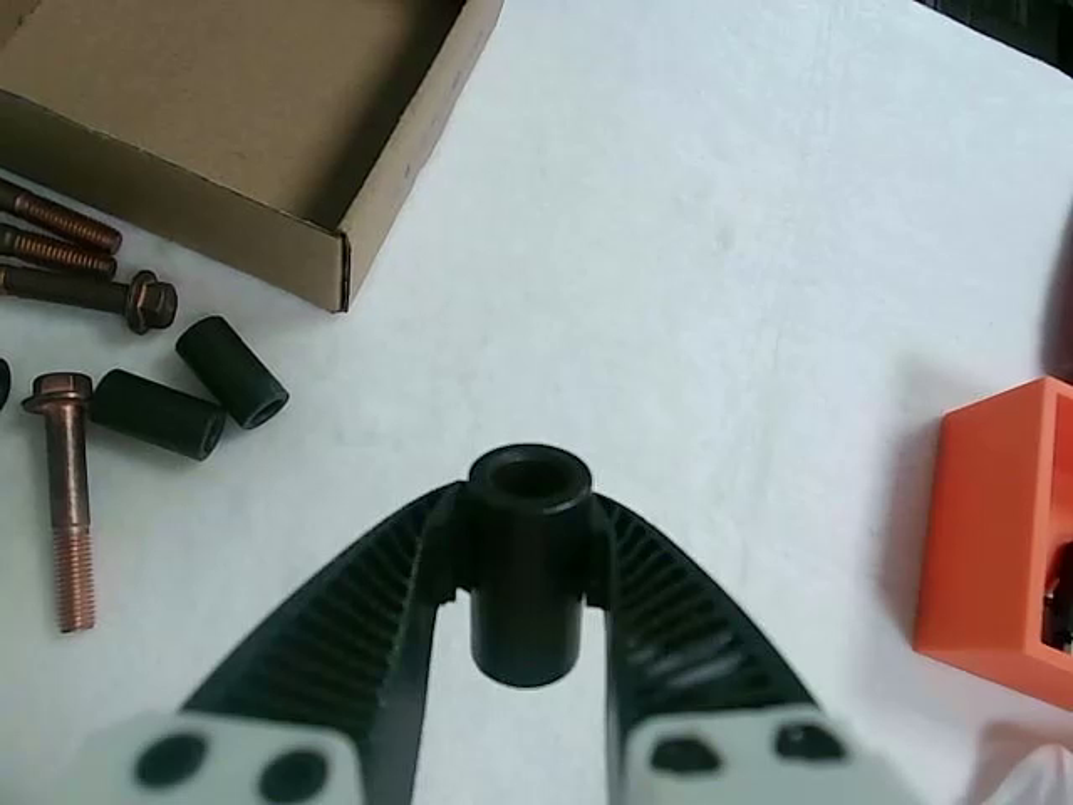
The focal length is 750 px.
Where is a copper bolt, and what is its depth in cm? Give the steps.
Location: (61, 394)
Opposite edges: (57, 373), (61, 629)
Apparent size = sqrt((61 - 57)^2 + (629 - 373)^2) = 256 px
Real size: about 7.3 cm
Distance from the camera = focal length * real size / apparent size = 750 * 7.3 / 256 = 21.4 cm
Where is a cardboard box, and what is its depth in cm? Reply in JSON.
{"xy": [262, 133], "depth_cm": 27.5}
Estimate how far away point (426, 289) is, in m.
0.275
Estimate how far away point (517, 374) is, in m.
0.273
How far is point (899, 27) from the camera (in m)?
0.378
